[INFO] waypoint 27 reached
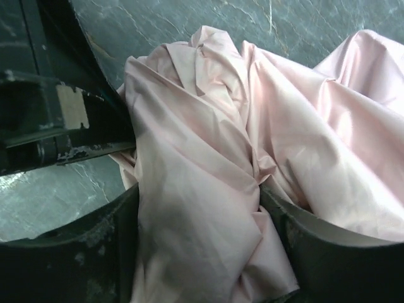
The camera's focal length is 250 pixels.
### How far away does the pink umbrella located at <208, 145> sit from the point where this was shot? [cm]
Maybe 11.4 centimeters.

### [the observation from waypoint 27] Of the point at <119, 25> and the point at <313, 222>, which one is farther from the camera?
The point at <119, 25> is more distant.

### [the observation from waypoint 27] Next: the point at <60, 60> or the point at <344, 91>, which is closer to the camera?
The point at <60, 60> is in front.

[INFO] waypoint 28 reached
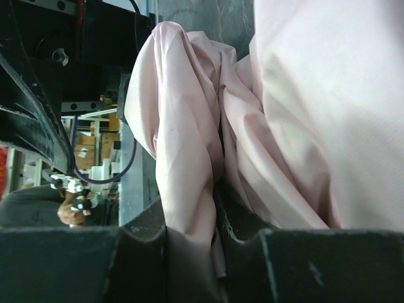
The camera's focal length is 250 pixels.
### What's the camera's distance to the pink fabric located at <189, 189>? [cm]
Roughly 8.6 centimeters.

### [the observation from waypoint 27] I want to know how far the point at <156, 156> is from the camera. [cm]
11.1 centimeters, roughly.

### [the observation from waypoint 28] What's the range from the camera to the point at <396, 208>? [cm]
Roughly 7.0 centimeters from the viewpoint.

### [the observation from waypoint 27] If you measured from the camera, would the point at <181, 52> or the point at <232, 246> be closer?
I'd say the point at <232, 246>.

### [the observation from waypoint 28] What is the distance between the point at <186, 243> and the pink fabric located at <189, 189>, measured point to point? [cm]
Approximately 1.8 centimeters.

